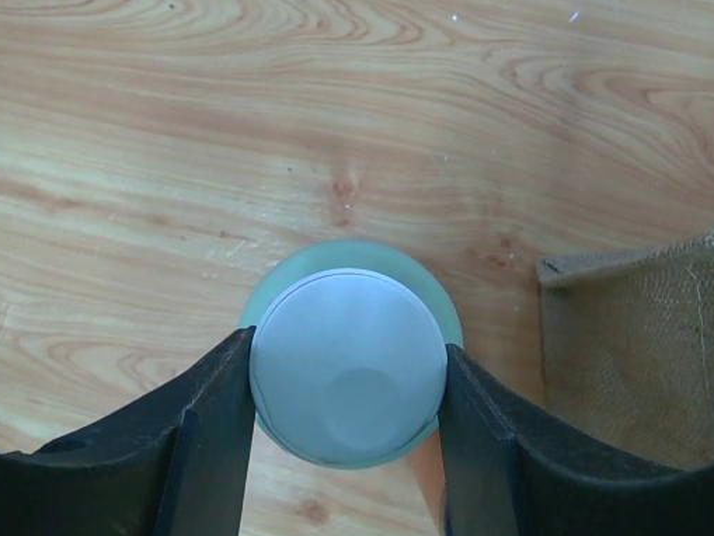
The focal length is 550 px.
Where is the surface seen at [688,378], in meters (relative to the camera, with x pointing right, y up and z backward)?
(0.101, -0.034, -0.165)

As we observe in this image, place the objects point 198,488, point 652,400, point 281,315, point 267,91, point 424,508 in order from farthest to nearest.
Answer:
point 267,91 > point 424,508 > point 652,400 > point 281,315 > point 198,488

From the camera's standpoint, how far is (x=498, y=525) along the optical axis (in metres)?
0.079

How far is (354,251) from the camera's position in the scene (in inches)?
5.91

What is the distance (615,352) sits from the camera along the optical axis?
0.727 feet

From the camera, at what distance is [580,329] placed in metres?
0.260

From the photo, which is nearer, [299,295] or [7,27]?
[299,295]

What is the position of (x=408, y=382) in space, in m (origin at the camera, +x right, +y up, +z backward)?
(0.012, -0.027, -0.130)

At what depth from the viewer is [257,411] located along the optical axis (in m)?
0.135

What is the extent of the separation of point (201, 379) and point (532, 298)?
0.729 ft

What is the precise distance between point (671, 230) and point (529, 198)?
7.6 cm

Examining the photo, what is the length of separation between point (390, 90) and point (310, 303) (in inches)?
8.11

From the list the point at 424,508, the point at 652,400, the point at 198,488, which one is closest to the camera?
the point at 198,488

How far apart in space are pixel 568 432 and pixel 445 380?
4.4cm

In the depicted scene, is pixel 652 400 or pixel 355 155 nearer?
pixel 652 400

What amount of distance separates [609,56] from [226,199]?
0.730 ft

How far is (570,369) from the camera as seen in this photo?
270 millimetres

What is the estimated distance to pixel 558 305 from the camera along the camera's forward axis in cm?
28.3

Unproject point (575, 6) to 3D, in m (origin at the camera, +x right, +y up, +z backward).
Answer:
(0.119, 0.142, -0.301)

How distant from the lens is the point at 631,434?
0.681 feet

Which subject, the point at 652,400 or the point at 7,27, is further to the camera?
the point at 7,27

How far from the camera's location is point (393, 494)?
28.9 centimetres

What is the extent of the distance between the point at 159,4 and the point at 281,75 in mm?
84
